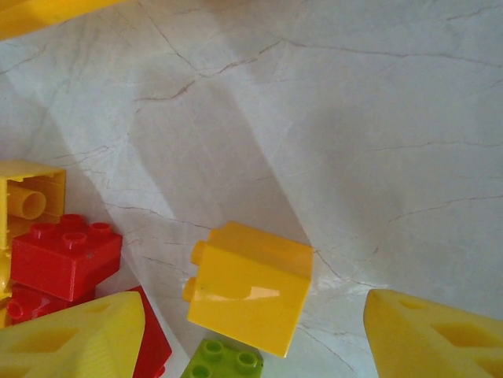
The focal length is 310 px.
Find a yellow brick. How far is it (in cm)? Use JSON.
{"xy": [247, 287], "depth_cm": 11.0}
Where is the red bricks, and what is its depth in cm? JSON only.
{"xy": [67, 256], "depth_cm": 12.2}
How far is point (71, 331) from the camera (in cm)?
6.9
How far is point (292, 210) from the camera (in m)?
0.130
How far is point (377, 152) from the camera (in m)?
0.119
